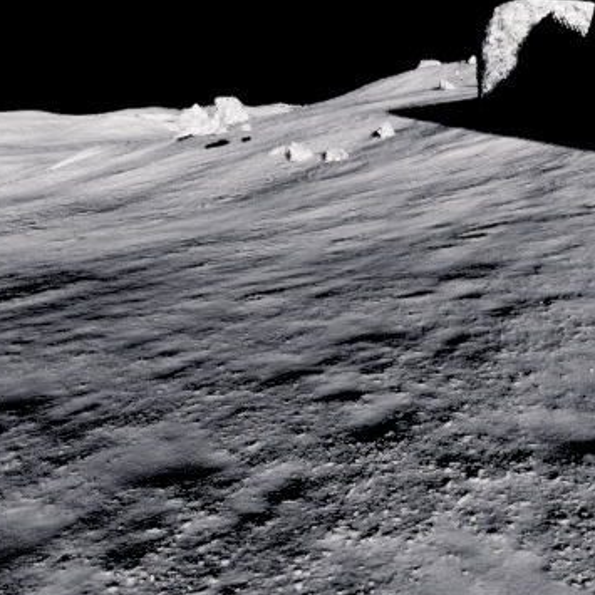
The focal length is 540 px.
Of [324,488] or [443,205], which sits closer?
[324,488]

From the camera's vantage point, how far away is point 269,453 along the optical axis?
21.4 ft

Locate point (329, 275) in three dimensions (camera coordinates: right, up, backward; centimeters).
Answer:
(83, 61, -1352)

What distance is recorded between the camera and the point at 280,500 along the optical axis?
18.7 feet

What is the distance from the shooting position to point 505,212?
1626 cm

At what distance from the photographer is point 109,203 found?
138 feet

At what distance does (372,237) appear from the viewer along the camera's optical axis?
1666cm

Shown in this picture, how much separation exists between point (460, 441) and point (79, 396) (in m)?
6.05

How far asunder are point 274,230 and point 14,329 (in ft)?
32.5

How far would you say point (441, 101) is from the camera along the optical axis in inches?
1955

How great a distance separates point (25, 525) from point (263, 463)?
2.48 m

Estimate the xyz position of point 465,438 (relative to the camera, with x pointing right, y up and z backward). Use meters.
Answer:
(1.91, -1.55, -6.17)

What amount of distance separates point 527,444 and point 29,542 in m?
5.15

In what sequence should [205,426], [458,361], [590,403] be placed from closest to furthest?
[590,403], [205,426], [458,361]

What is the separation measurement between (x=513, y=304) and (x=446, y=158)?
19467mm

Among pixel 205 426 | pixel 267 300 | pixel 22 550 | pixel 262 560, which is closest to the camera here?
pixel 262 560

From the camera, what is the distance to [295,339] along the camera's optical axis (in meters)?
9.86

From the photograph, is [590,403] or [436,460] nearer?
[436,460]

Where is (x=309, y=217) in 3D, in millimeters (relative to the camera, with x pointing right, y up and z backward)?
(532, 3438, -22066)

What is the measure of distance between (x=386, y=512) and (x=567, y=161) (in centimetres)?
1962

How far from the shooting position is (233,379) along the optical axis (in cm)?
865

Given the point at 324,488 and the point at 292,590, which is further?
the point at 324,488

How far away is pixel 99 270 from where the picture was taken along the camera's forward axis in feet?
65.3
